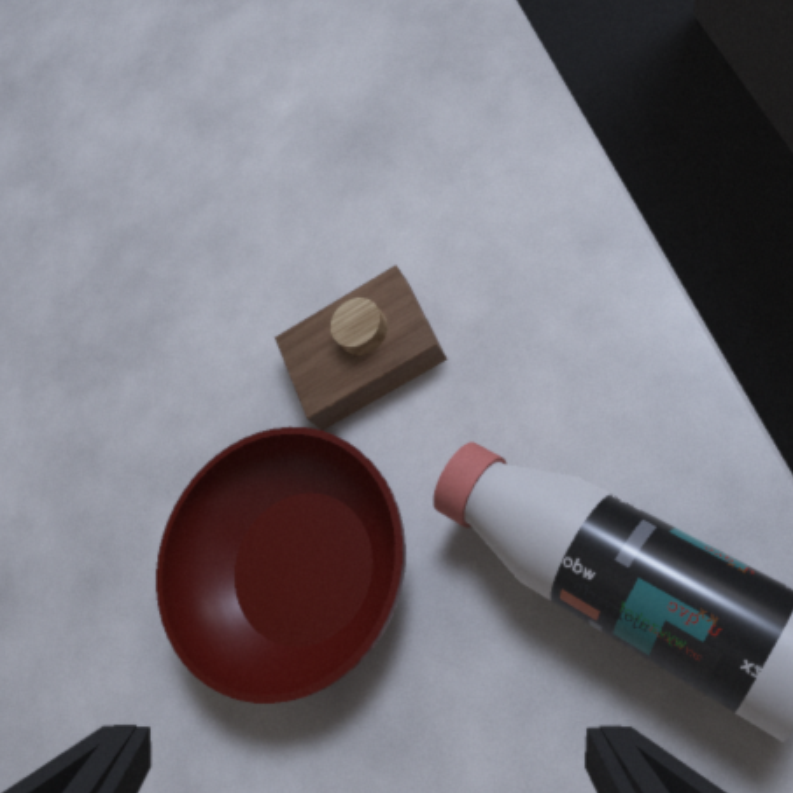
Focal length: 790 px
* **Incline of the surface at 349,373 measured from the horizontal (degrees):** 0 degrees
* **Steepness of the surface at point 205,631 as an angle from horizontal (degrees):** 50 degrees
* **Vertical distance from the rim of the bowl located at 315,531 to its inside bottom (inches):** 1 inch
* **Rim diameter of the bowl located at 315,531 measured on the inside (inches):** 4 inches
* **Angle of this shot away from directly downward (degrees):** 29 degrees
